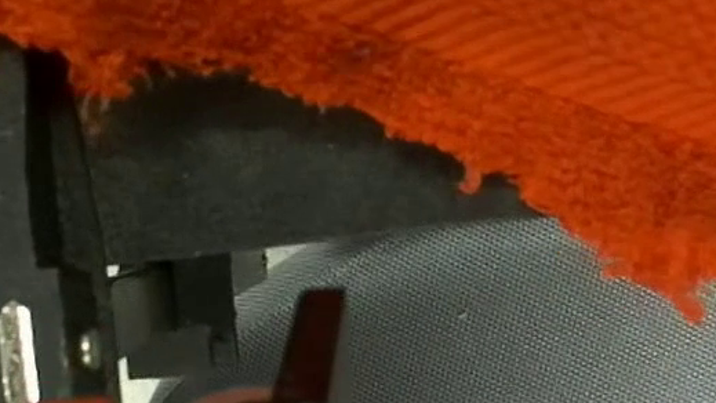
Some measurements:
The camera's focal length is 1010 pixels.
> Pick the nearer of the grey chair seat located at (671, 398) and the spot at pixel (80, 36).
The spot at pixel (80, 36)
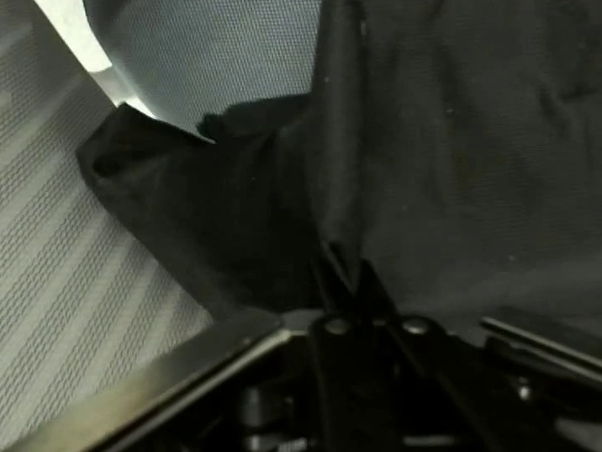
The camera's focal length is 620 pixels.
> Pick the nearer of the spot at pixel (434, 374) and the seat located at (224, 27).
The spot at pixel (434, 374)
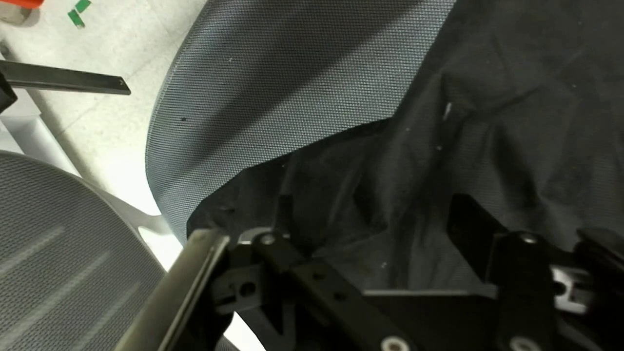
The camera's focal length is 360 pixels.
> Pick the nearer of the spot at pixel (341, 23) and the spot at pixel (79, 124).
The spot at pixel (341, 23)
